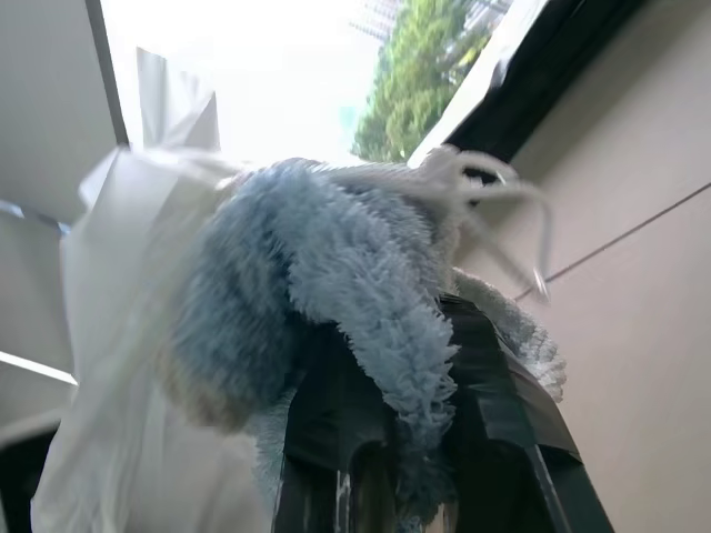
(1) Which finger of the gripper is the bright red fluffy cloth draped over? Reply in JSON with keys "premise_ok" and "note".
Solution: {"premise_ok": false, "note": "The fluffy cloth is blue-grey, not red; it hangs over and between the black gripper fingers."}
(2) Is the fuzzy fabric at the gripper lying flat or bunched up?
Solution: It's bunched up and hanging in folds.
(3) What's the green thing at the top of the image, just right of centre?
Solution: It's a leafy tree seen outside.
(4) What depth does the camera see the towel at (323, 279) at? Report lengths in inches.
Solution: About 2.5 inches.
